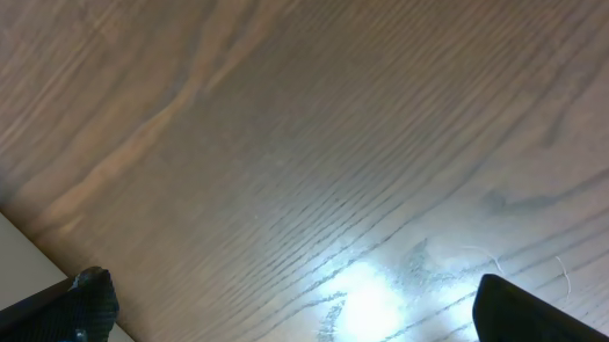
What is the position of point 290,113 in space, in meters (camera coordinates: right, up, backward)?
(-0.010, 0.040, -0.260)

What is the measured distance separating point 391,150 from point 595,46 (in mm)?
137

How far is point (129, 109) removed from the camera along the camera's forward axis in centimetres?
26.7

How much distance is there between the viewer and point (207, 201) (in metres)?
0.28

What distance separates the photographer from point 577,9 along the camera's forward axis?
0.763 ft

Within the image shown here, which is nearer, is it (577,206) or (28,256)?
(577,206)

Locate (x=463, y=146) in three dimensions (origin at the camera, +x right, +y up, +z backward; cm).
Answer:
(10.6, 1.6, -25.7)

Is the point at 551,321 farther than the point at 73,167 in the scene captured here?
No

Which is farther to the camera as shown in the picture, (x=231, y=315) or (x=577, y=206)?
(x=231, y=315)

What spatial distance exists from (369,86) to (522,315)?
196 millimetres

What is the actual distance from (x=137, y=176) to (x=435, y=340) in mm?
259

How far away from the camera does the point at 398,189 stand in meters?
0.27

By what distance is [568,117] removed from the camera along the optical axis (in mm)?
247

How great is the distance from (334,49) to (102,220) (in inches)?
8.64

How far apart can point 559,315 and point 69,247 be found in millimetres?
331

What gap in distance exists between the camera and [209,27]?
0.821ft

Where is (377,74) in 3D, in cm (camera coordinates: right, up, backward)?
(4.8, 6.4, -25.0)

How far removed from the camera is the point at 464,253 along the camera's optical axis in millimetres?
274

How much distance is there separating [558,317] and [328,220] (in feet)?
0.69

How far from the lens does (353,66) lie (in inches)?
9.83

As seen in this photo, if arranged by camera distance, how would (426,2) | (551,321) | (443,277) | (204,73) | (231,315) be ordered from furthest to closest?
(231,315) > (443,277) > (204,73) > (426,2) > (551,321)

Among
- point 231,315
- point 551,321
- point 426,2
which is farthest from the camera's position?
point 231,315

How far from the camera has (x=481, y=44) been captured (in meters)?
0.24
